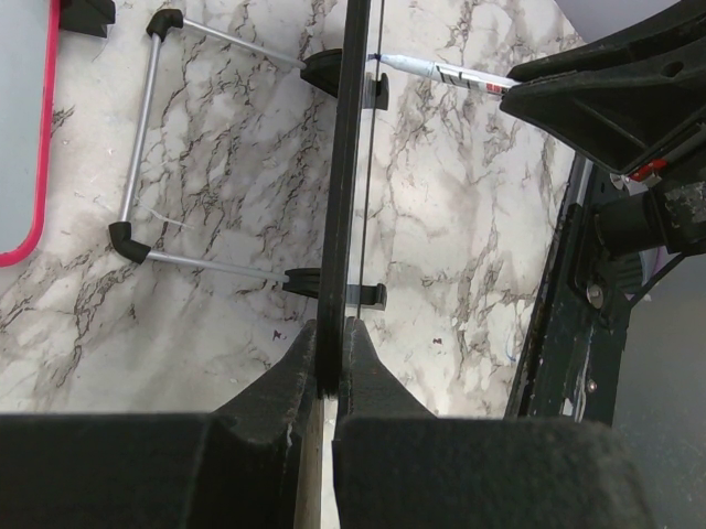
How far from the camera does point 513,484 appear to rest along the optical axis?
31 mm

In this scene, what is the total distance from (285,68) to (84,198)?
16.7 cm

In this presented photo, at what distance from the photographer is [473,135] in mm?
453

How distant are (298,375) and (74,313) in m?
0.190

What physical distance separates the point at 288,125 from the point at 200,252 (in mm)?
114

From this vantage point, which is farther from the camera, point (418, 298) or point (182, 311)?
point (418, 298)

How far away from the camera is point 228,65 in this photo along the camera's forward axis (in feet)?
1.037

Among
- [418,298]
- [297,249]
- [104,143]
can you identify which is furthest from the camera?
[418,298]

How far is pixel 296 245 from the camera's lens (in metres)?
0.318

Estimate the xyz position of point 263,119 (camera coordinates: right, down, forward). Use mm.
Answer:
(-61, -98, 323)

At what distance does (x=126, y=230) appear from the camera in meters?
0.255

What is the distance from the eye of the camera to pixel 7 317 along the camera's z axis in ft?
0.725

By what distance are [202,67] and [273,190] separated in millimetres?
88

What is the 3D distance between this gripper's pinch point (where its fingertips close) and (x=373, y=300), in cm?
18.1

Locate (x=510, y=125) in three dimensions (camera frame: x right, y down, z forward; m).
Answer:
(0.163, -0.144, 0.492)

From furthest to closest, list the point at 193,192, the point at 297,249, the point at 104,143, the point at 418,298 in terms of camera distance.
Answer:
1. the point at 418,298
2. the point at 297,249
3. the point at 193,192
4. the point at 104,143

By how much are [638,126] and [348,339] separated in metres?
0.215

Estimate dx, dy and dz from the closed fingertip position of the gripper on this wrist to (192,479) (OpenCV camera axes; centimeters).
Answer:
(-0.5, -0.6, -11.8)

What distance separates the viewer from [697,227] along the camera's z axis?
430mm

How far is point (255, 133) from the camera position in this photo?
31.7cm

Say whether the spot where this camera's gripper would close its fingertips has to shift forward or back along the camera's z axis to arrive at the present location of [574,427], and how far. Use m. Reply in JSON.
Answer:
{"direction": "back", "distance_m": 0.115}

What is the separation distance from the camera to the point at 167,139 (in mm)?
282

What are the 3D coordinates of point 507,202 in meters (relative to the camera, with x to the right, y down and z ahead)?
(0.150, -0.060, 0.460)

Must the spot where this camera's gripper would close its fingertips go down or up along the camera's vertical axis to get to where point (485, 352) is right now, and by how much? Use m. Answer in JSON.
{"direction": "down", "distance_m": 0.053}

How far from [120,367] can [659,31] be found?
1.037 ft

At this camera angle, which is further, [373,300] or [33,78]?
[373,300]

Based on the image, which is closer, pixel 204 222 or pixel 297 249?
pixel 204 222
